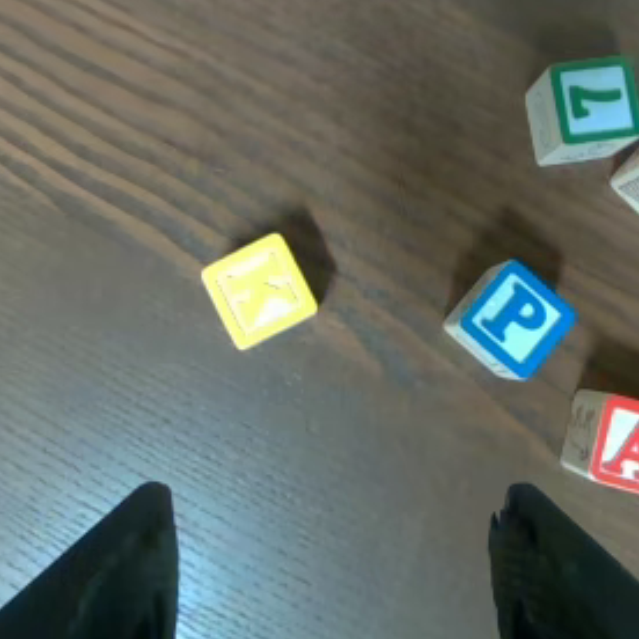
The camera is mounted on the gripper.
Q1. Should the camera pan left to bring the blue-lettered cube seen at 584,109 to the centre of the shot?
(1) no
(2) yes
A1. 1

Q2. The blue-lettered cube seen at 584,109 sits toward which compass direction, west or east, if this photo was taken with the camera level and looking south?
(1) east
(2) west
A2. 2

